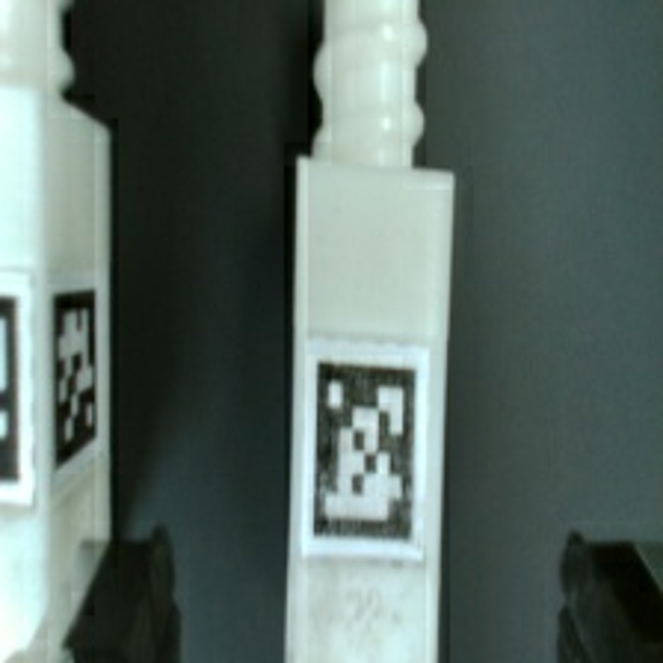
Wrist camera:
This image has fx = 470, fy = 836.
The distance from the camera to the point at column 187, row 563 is 12 cm.
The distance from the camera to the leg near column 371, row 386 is 9 cm.
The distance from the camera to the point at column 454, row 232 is 12 cm.
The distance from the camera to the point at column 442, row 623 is 12 cm.
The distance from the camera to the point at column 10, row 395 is 8 cm.
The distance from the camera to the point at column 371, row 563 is 9 cm.
